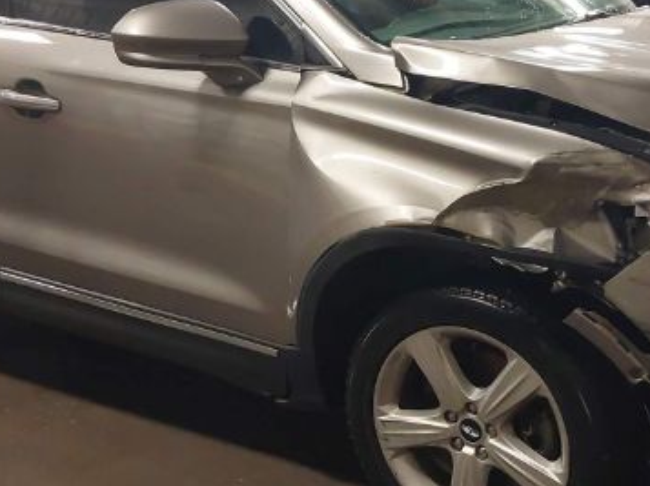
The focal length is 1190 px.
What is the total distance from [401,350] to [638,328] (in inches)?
22.7

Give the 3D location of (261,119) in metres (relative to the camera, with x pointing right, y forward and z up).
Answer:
(-0.15, 2.80, 0.29)

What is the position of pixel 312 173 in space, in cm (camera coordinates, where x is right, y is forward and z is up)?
(-3, 273, 16)

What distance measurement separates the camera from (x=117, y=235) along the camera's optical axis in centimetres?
315

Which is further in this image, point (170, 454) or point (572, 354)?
point (170, 454)

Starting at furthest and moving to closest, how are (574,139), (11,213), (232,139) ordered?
1. (11,213)
2. (232,139)
3. (574,139)

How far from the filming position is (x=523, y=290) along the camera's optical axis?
2.50m

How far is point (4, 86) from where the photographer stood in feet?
10.7

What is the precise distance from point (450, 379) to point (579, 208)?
51cm

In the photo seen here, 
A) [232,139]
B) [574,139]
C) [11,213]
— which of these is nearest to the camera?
[574,139]

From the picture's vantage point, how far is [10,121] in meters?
3.28

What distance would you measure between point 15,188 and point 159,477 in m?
0.89

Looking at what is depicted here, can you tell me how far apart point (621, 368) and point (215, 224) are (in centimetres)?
107

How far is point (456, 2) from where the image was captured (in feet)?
10.0

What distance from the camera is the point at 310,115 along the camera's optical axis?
2.73 metres

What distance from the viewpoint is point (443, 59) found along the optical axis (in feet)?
8.55

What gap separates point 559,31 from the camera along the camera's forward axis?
2.98 meters

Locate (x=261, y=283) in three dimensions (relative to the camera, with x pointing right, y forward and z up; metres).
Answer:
(-0.15, 2.89, -0.10)

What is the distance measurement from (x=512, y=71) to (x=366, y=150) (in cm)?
36

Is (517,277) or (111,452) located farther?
(111,452)

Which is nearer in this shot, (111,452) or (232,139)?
(232,139)

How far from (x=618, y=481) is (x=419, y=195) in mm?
743

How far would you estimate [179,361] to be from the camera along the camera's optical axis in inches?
124
